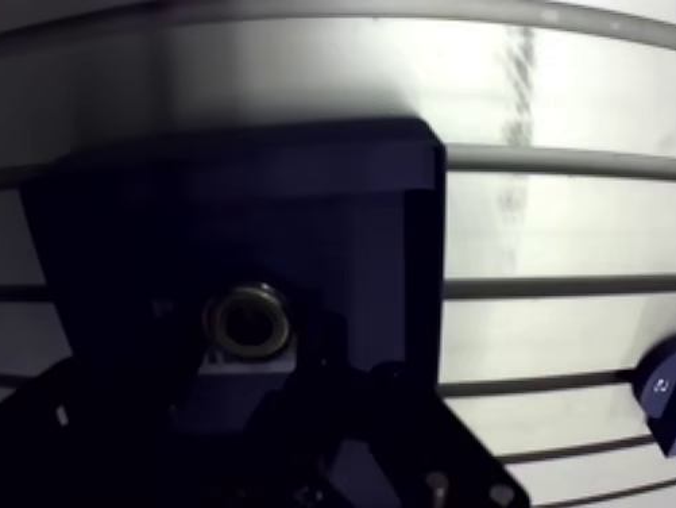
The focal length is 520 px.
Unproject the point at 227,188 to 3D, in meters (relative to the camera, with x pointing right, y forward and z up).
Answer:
(-0.030, 0.136, 0.018)

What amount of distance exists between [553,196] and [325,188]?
0.279ft

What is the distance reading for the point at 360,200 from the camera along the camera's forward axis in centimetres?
16.5

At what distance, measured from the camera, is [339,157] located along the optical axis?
135 mm

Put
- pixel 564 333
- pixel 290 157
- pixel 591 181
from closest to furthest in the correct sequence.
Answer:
pixel 290 157
pixel 591 181
pixel 564 333

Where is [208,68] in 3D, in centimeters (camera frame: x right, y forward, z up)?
(-4.0, 15.0, 5.8)

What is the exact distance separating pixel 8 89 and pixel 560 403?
261mm

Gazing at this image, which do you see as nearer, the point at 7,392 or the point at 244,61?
the point at 244,61

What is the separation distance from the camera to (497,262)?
0.593 feet

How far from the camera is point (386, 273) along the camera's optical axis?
176 mm

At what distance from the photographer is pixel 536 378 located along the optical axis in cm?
21.4

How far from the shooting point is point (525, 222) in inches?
6.85

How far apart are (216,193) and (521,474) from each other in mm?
209

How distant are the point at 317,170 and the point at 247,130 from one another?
0.113 feet

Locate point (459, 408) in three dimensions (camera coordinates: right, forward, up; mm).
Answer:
(53, 215, -67)

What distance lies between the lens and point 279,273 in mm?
176

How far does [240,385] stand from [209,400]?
16mm

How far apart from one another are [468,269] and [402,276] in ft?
0.08

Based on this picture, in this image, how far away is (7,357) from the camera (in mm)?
202

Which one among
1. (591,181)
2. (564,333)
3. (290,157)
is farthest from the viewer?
(564,333)

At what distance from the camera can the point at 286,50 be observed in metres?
0.15

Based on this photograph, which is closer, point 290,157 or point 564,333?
point 290,157
